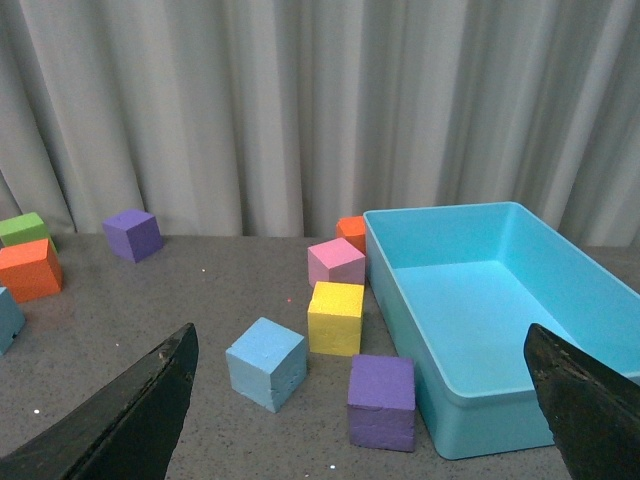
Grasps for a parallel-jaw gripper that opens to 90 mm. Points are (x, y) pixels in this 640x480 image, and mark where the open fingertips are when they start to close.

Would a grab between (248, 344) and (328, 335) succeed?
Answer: No

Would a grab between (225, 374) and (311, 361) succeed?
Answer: Yes

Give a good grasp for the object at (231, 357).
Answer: [[225, 370], [311, 362]]

